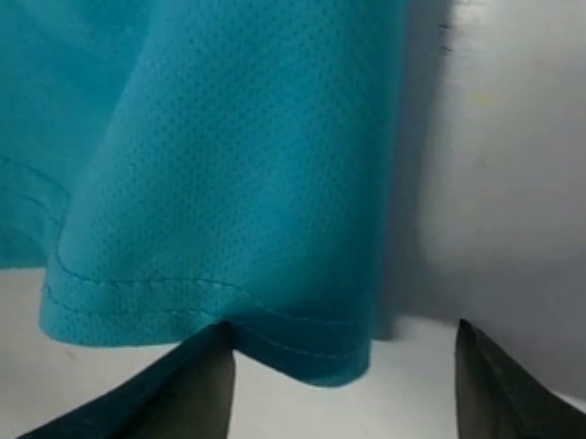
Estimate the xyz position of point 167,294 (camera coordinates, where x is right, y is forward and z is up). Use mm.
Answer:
(-24, 149, -15)

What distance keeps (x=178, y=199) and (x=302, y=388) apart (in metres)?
0.067

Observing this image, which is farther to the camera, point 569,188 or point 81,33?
point 81,33

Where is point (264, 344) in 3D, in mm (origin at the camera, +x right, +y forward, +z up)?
(-5, 147, -24)

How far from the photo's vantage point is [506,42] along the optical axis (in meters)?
0.110

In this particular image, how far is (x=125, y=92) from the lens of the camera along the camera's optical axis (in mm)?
134

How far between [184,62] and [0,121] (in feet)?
0.210

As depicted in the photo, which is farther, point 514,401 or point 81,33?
point 81,33

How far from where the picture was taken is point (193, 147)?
130 mm

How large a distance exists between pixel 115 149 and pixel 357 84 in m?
0.047

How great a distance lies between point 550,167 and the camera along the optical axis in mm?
116

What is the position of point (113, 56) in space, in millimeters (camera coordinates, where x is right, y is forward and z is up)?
(-33, 143, 30)

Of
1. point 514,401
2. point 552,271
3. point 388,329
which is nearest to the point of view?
point 514,401

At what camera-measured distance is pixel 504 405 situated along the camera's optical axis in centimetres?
9.7

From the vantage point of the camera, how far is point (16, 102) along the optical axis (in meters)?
0.162

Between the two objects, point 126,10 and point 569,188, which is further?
point 126,10

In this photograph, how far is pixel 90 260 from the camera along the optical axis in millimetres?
147

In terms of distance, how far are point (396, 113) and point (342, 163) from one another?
14 millimetres

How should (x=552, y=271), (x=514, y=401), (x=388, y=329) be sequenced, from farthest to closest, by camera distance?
1. (x=388, y=329)
2. (x=552, y=271)
3. (x=514, y=401)

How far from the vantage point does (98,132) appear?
15.4 centimetres

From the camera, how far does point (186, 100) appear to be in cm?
12.5
